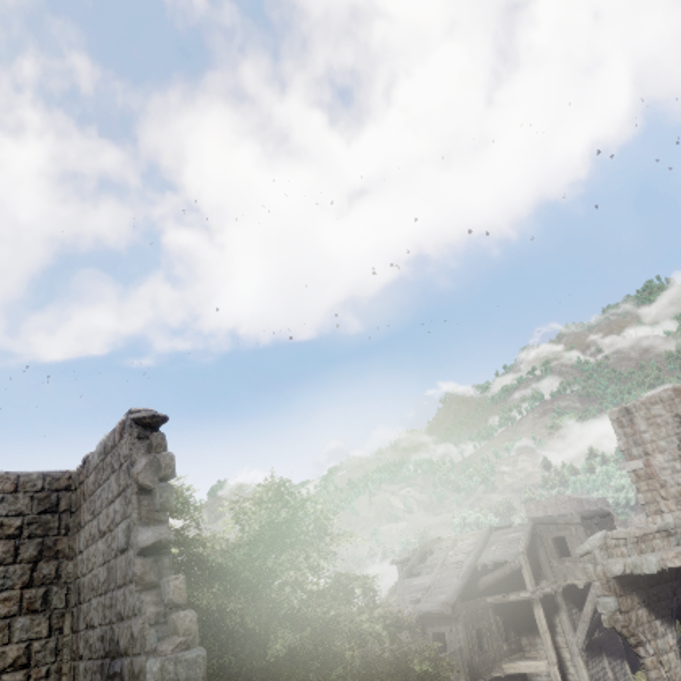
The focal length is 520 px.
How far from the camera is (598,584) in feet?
47.1

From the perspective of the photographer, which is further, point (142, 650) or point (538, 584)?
point (538, 584)

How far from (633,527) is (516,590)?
32.2 meters

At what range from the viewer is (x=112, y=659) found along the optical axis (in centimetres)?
695

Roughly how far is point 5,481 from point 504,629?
23.5 m

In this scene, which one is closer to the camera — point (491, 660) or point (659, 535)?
point (659, 535)

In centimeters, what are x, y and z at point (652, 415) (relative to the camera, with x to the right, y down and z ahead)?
(1185, 290, 1913)

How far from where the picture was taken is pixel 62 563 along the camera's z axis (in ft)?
31.7

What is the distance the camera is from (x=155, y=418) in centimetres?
784

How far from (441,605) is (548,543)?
655 cm

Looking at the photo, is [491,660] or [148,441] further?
[491,660]

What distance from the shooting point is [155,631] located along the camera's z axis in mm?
6158

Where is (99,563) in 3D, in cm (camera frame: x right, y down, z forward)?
(-369, 346, 811)

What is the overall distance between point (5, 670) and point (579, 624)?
2320 cm

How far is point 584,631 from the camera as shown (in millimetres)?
22815

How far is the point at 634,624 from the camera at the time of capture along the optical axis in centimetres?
1399

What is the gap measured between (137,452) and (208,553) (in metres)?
4.55

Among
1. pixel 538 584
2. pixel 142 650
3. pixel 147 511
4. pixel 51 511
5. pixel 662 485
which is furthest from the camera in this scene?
pixel 538 584

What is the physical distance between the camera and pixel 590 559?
14720 mm

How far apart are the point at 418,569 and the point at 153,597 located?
23.6m

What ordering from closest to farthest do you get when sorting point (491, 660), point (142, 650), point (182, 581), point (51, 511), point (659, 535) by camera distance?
point (142, 650)
point (182, 581)
point (51, 511)
point (659, 535)
point (491, 660)

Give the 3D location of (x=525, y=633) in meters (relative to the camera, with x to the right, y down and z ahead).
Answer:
(9.00, 14.24, 24.46)

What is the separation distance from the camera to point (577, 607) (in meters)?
24.7
